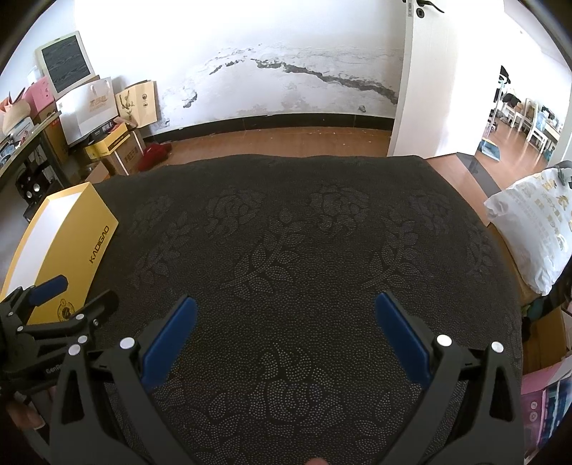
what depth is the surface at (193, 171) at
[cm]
41
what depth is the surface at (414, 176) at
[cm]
36
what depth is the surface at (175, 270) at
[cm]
27
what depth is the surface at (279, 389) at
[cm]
18
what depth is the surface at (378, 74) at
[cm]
109
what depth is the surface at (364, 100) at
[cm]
126
